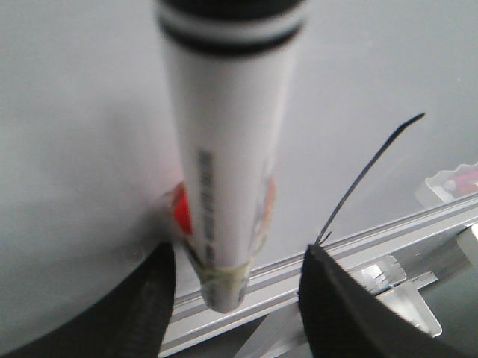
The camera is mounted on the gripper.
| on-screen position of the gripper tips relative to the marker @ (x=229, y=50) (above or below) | below |
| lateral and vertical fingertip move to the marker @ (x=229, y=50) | 0.00 meters to the left, 0.07 meters up |
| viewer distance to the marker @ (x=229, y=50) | 0.06 meters |
